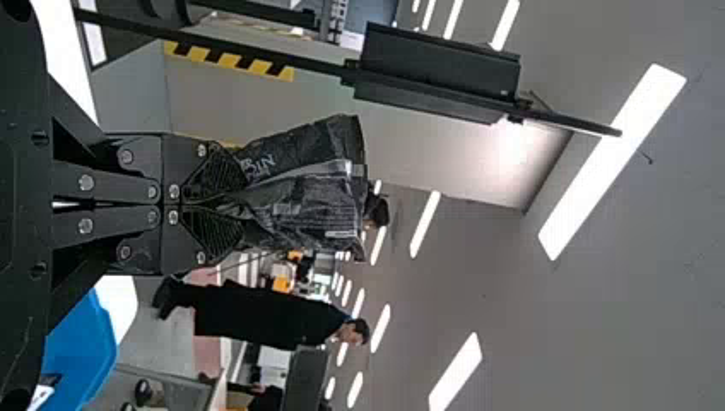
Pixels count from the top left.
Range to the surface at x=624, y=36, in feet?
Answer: 7.3 ft
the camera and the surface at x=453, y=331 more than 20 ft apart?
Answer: no
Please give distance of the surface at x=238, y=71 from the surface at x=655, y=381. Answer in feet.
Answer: 8.9 ft
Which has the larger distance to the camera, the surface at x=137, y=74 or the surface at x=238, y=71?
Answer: the surface at x=238, y=71
